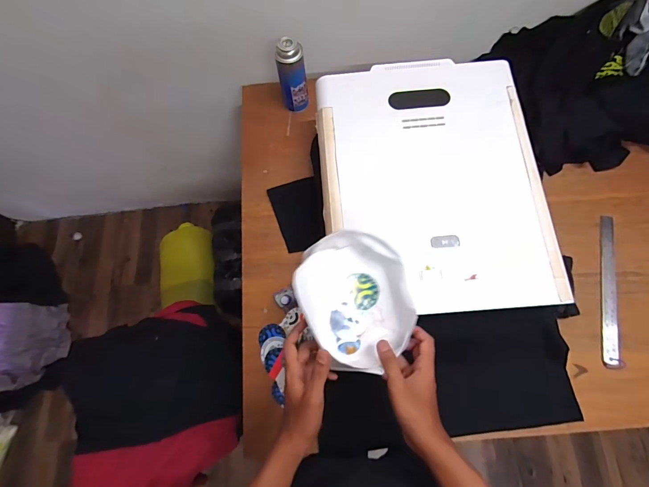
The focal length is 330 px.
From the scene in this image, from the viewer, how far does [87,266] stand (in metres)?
1.637

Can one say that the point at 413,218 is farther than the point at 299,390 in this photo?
Yes

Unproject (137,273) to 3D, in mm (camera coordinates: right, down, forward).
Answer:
(-891, 141, 1589)

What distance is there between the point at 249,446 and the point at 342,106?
2.266 ft

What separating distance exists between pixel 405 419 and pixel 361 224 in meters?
0.319

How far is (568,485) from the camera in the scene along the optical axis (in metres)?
1.266

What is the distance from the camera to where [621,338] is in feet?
2.239

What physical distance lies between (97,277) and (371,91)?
1.604 m

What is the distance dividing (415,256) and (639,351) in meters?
0.518

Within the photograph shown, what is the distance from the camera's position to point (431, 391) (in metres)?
0.434

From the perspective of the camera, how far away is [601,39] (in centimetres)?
75.2

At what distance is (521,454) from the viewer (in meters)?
1.301

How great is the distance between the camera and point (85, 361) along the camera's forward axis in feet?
3.099

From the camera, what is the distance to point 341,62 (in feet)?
2.661

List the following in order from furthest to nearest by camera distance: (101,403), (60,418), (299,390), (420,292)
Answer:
(60,418) → (101,403) → (420,292) → (299,390)

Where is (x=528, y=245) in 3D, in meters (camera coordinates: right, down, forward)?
(0.353, 0.003, 0.577)

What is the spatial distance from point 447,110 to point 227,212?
3.287ft

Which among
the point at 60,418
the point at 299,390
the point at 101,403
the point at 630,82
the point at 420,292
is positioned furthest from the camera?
the point at 60,418

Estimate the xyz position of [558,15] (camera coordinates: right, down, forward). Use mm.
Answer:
(565, -550, 804)

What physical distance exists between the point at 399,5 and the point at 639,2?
0.518 m

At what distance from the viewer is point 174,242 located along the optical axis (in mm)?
1406

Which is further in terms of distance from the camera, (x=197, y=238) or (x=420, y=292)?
(x=197, y=238)
